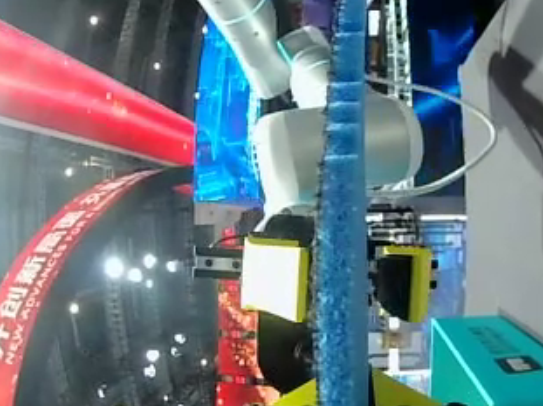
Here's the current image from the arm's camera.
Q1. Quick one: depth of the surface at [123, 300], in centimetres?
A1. Roughly 509.5 cm

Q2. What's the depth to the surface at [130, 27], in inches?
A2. Roughly 197.9 in

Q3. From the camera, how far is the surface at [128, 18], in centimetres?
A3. Roughly 497.5 cm

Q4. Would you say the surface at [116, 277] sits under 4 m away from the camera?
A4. No

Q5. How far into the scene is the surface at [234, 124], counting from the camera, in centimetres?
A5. Roughly 250.8 cm

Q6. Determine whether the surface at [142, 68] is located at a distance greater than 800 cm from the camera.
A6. No

